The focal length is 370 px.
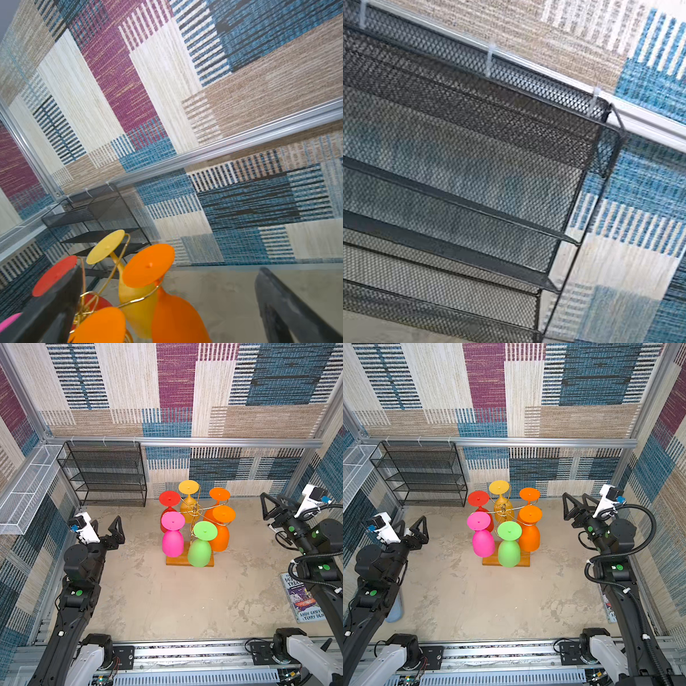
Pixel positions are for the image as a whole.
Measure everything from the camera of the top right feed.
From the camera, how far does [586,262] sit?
23.52 inches

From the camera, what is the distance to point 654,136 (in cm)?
45.3

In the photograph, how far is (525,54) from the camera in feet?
1.644

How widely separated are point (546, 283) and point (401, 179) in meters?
0.227

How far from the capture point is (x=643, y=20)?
1.554 feet

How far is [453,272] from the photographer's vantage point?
1.867 feet

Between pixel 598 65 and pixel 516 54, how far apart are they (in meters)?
0.109

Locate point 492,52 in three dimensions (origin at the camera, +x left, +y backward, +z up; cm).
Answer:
(2.0, -45.8, 12.7)

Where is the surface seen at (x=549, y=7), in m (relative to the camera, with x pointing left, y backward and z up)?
(-0.048, -0.480, 0.187)

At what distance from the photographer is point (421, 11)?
494 mm

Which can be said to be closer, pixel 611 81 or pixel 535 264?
pixel 611 81

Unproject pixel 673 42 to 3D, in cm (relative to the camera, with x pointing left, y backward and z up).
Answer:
(-21.2, -47.8, 15.9)

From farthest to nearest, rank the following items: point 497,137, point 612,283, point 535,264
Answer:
point 612,283 → point 535,264 → point 497,137

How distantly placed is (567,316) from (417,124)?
378mm

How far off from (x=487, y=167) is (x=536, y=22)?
19.4 cm

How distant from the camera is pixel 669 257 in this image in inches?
23.13

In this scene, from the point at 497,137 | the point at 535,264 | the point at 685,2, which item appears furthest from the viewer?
the point at 535,264

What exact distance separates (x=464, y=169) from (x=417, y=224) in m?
0.102

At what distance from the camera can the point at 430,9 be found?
493mm

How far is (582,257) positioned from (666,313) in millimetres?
198

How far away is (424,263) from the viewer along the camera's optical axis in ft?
1.881

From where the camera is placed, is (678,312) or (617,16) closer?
(617,16)

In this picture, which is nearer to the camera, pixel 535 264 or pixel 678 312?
pixel 535 264
